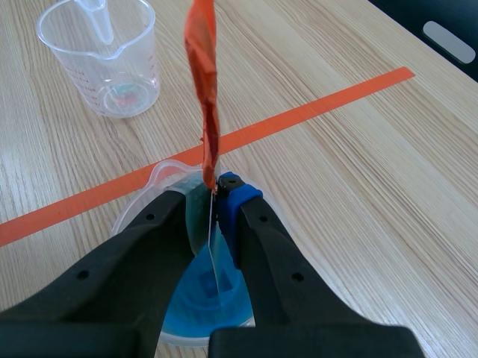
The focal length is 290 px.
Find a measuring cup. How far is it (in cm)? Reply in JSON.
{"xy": [100, 40], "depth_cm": 28.8}
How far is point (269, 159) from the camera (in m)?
0.286
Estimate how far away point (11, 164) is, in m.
0.270
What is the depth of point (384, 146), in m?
0.301
